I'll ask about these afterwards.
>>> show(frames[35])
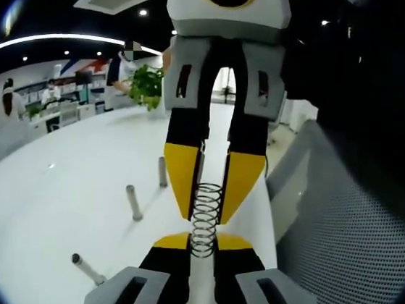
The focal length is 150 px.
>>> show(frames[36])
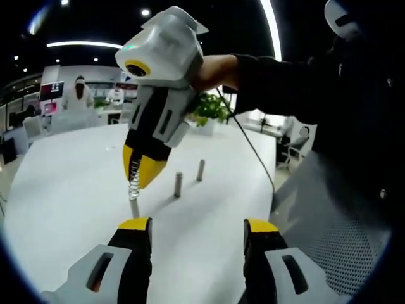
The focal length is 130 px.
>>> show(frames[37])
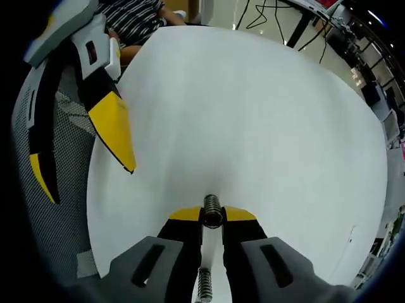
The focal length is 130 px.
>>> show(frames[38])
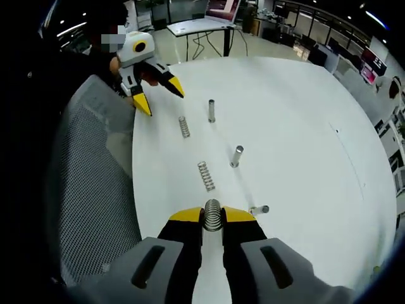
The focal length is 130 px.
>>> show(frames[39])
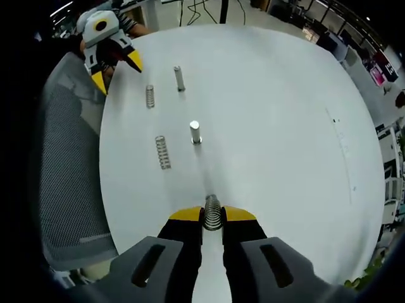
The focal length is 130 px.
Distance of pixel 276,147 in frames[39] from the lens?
8.5 inches.
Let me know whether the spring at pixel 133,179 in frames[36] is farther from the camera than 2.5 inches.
Yes.
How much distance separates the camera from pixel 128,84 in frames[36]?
139.5 inches.
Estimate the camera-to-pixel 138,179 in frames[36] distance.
6.1 inches.
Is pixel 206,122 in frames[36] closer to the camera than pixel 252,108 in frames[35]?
No.
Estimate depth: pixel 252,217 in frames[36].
9.7 inches.
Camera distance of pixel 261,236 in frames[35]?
7.2 inches.
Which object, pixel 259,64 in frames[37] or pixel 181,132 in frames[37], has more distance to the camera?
Pixel 259,64 in frames[37].
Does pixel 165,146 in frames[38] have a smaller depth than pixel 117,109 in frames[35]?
Yes.
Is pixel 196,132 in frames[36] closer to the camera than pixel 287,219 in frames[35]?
No.
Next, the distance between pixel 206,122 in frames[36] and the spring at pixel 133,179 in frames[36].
31.8 inches.
